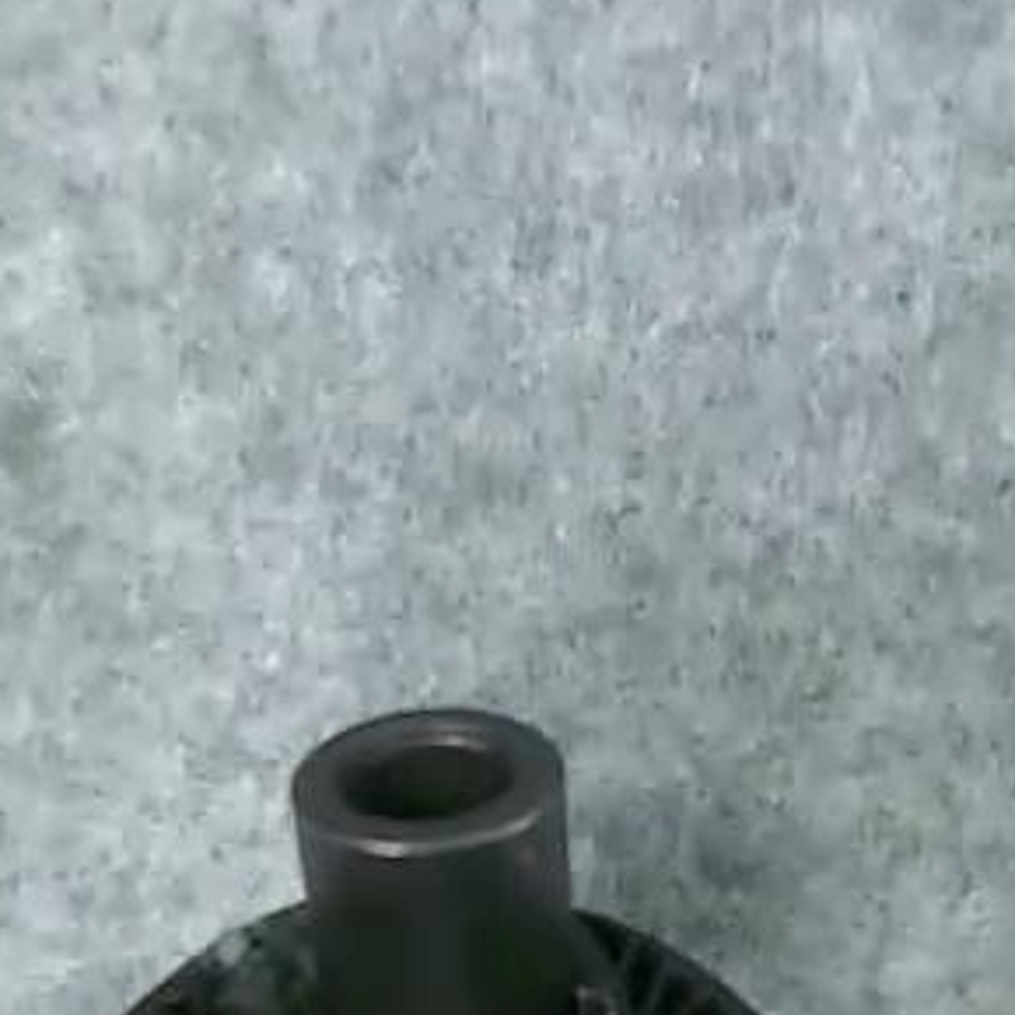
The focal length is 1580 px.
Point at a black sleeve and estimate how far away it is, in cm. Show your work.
Pixel: (439, 957)
Edges: (326, 993), (582, 952)
Apparent size = sqrt((582 - 326)^2 + (993 - 952)^2) = 259 px
Real size ≈ 1.9 cm
Depth = focal length * real size / apparent size = 1580 * 1.9 / 259 = 11.6 cm
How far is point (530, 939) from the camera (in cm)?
11.3
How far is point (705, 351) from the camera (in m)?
0.137
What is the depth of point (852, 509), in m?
0.139
